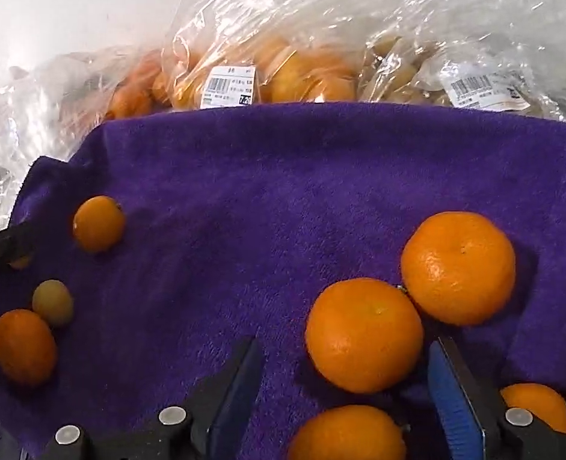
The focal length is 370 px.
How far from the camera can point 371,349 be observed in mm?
105

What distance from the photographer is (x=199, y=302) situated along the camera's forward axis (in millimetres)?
167

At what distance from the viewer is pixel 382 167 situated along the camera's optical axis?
0.185 metres

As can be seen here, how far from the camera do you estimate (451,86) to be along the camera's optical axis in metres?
0.180

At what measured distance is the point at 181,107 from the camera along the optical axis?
11.70 inches

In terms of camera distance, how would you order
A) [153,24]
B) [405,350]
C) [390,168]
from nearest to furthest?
1. [405,350]
2. [390,168]
3. [153,24]

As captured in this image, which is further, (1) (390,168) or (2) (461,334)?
(1) (390,168)

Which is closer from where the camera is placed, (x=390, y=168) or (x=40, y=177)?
(x=390, y=168)

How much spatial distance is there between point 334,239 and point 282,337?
0.052m

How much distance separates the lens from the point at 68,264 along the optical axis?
0.213 metres

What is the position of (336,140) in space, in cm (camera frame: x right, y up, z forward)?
(2.8, 4.8, 19.2)

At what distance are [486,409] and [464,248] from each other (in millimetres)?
57

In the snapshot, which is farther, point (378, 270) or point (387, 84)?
point (387, 84)

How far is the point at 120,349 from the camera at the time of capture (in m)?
0.162

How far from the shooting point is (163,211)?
218mm

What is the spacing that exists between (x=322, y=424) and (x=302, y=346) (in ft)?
0.148

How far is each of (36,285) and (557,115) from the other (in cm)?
32.3

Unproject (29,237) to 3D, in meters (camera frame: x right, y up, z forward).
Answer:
(-0.151, -0.002, 0.181)

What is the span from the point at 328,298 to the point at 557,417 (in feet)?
0.270

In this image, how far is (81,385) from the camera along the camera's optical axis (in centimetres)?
15.4

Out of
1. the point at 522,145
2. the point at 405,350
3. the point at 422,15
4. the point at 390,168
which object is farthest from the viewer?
the point at 422,15

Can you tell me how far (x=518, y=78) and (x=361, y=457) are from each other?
202 mm

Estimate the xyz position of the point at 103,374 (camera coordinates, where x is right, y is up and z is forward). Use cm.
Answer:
(-8.9, -6.7, 15.5)
